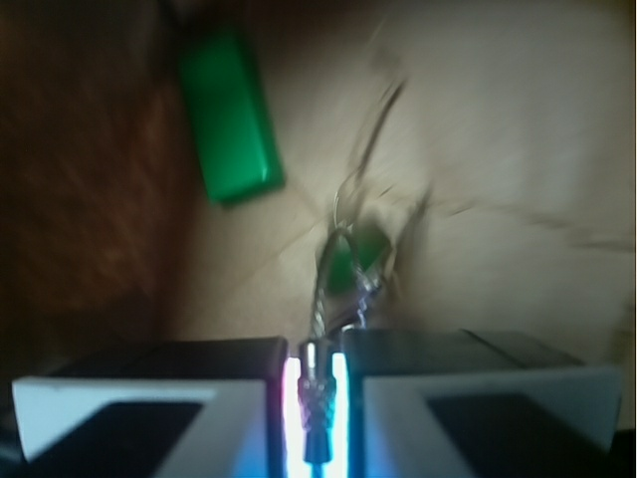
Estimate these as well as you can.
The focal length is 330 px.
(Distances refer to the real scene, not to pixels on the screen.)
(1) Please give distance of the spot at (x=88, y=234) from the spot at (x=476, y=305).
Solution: 15.4 centimeters
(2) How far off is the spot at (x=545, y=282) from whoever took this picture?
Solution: 10.9 centimeters
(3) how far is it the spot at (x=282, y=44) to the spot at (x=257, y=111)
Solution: 3.3 centimeters
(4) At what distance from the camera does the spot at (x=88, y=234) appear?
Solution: 13.1 centimeters
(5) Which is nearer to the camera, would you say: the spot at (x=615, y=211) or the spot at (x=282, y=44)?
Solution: the spot at (x=615, y=211)
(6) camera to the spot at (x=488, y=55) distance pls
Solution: 11.1 centimeters
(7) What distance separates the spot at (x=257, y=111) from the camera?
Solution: 12.6 centimeters
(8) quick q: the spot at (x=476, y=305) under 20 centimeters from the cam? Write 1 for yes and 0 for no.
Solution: 1
